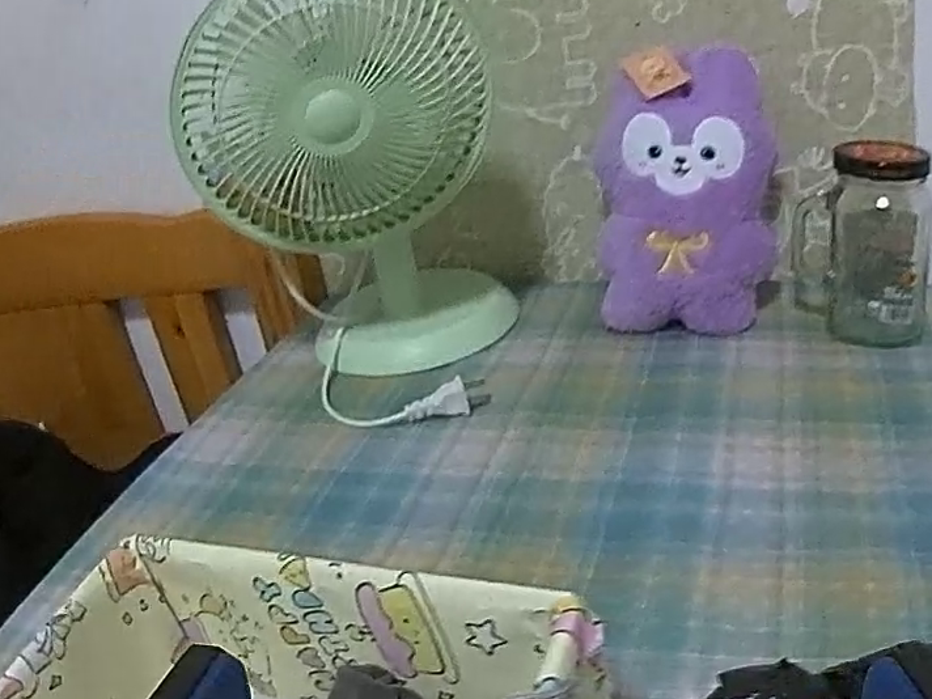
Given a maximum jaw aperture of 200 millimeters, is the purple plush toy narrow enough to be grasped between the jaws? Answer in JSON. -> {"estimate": true}
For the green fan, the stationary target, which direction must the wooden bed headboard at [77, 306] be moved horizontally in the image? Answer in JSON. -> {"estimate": "right"}
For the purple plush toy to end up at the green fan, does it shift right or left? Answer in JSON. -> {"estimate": "left"}
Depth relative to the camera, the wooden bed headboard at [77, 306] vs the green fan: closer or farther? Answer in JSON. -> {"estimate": "farther"}
